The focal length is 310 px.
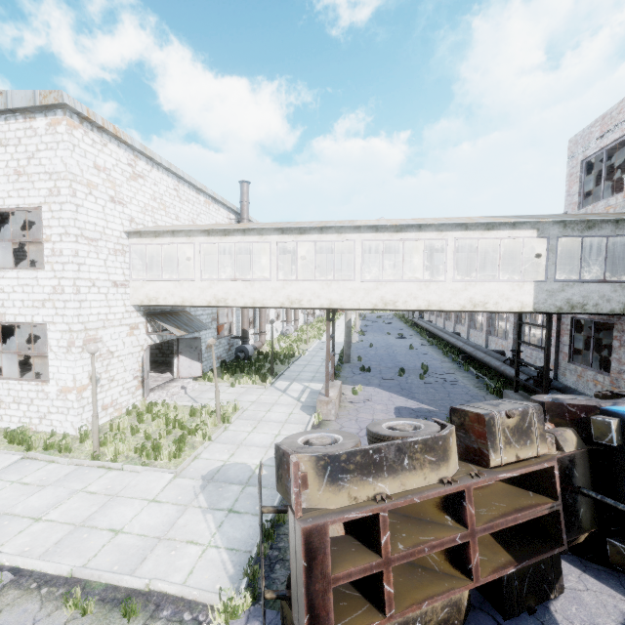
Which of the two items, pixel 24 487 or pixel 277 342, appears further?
pixel 277 342

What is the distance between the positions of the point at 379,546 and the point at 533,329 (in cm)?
3911

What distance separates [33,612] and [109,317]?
925 cm

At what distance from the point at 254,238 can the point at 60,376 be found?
8.40m

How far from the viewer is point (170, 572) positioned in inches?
222

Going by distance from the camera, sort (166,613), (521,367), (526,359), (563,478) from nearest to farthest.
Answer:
(166,613)
(563,478)
(521,367)
(526,359)

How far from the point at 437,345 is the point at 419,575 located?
27.9 meters

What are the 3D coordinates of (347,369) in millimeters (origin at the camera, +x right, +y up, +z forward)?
(2302, -3793, 20750)

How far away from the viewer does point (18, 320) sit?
1108 centimetres

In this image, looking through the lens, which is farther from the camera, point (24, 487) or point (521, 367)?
point (521, 367)

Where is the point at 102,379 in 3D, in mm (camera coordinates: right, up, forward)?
(-8002, -2544, 11883)

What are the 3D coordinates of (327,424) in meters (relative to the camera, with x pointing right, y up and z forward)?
(0.59, -4.32, 12.09)

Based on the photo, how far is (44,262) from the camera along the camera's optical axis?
1074cm

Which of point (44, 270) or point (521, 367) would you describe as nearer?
point (44, 270)

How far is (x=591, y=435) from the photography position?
5938 millimetres

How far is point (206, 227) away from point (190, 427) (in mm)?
7902

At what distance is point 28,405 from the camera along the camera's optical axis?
1123cm

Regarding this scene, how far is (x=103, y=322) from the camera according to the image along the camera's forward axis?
11.9 meters

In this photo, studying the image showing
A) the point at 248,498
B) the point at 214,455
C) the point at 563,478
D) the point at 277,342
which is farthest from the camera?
the point at 277,342

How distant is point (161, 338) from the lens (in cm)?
1531

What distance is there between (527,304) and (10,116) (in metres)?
18.7

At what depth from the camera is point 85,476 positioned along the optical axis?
855 cm

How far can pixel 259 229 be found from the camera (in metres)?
12.1
